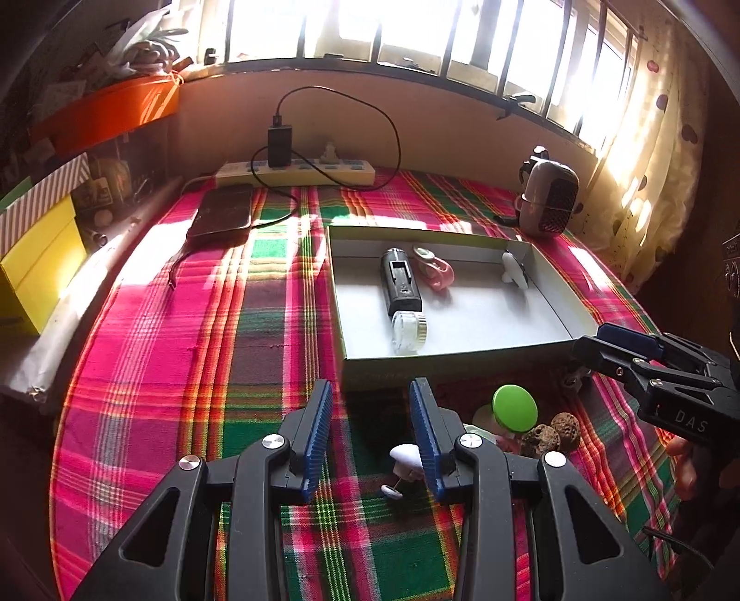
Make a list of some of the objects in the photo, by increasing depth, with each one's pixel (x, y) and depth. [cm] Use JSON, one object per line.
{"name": "white plastic hook", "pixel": [408, 467], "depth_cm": 12.7}
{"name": "green round lid", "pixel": [514, 409], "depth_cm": 14.7}
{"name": "clear plastic cap", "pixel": [409, 328], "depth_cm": 18.5}
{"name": "black plastic device", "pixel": [401, 291], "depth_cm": 21.9}
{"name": "shallow white box", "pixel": [482, 325], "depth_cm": 23.6}
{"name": "pink plastic clip", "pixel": [436, 272], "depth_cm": 24.6}
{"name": "white plastic hook", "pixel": [514, 272], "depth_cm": 27.1}
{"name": "black plastic device", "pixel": [223, 218], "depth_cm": 28.4}
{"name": "gray portable speaker", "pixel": [545, 207], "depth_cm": 35.7}
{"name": "black power adapter", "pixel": [279, 147], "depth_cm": 37.2}
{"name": "white power strip", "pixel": [350, 172], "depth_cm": 40.8}

